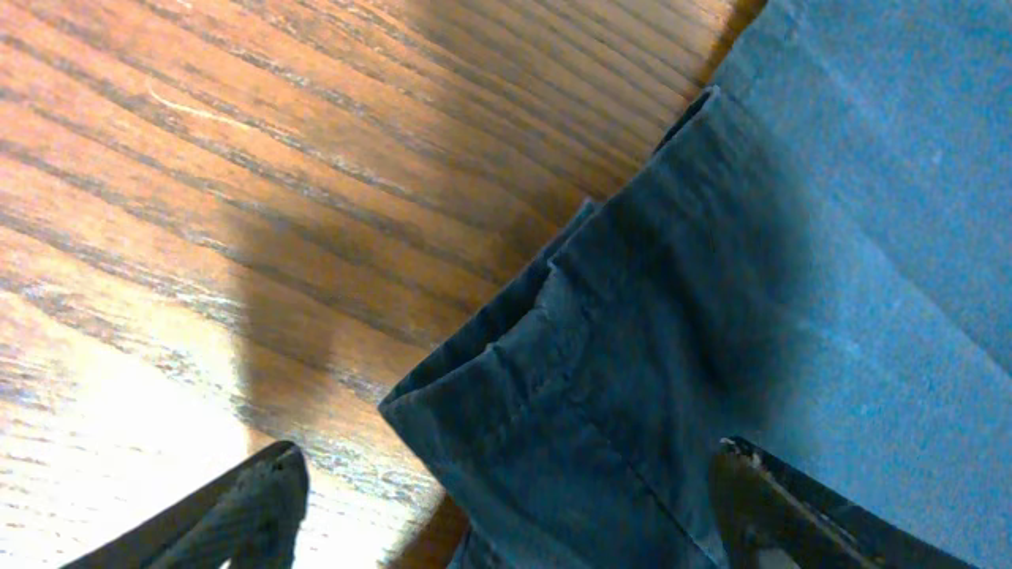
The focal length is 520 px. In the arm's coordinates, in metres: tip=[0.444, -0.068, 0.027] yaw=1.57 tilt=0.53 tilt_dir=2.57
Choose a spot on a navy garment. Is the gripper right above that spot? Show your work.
Navy garment: at (767, 302)
Where the gripper would land: (472, 426)
Gap right in the image ≈ 0.085 m
Gap up in the image ≈ 0.028 m
Image right, in the arm's axes = (cos(yaw), sin(yaw)) = (cos(1.57), sin(1.57)) = (0.001, 1.000)
Image up, in the arm's axes = (-sin(yaw), cos(yaw)) = (-1.000, 0.001)
Move = gap right · image right + gap up · image up = 0.085 · (0.001, 1.000) + 0.028 · (-1.000, 0.001) = (-0.028, 0.085) m
Goal = tip + move = (0.444, -0.068) + (-0.028, 0.085) = (0.416, 0.017) m
Distance to move = √((-0.028)² + 0.085²) = 0.089 m
Lined up (within 0.02 m)? 0.089 ≥ 0.02, so no
